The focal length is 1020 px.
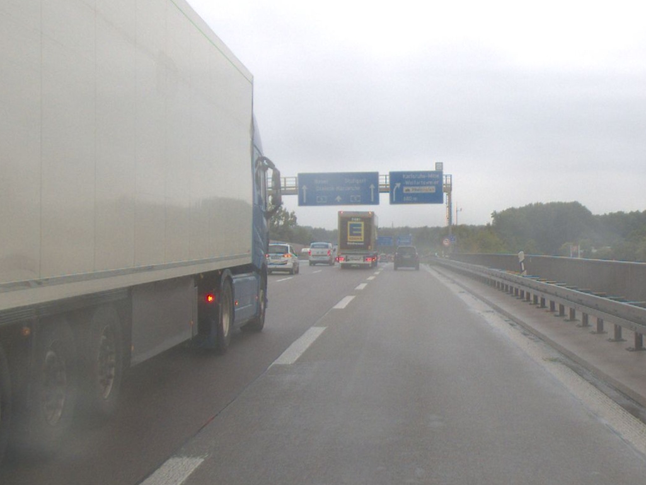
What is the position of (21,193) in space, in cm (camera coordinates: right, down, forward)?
(-182, -28, 641)

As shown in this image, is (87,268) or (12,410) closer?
(12,410)

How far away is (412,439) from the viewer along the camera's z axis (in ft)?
24.9

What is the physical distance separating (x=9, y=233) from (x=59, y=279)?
1016 millimetres

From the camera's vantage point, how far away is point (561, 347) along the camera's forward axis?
47.6ft

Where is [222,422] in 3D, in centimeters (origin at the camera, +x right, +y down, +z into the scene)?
(-82, 139, 840)

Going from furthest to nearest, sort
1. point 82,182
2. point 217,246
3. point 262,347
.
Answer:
point 262,347 → point 217,246 → point 82,182

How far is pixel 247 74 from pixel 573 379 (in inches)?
283

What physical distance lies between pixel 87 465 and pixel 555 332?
10.4 meters

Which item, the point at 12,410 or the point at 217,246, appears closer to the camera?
the point at 12,410

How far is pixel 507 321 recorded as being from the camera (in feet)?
61.5

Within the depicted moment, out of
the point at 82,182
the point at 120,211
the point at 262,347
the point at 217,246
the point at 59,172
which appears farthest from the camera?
the point at 262,347

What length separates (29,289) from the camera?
6.52 meters

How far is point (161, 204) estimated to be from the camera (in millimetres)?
10065

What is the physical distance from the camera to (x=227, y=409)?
29.9 ft

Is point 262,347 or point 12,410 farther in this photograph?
point 262,347

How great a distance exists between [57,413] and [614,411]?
4.63 meters

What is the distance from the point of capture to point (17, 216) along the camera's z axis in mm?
6327

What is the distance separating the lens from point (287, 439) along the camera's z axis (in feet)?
25.2

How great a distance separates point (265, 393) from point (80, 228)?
3.20m

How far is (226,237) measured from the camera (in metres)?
13.8

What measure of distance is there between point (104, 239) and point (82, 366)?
3.12 ft

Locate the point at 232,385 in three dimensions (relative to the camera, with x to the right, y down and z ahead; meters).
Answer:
(-0.93, 1.41, 10.70)
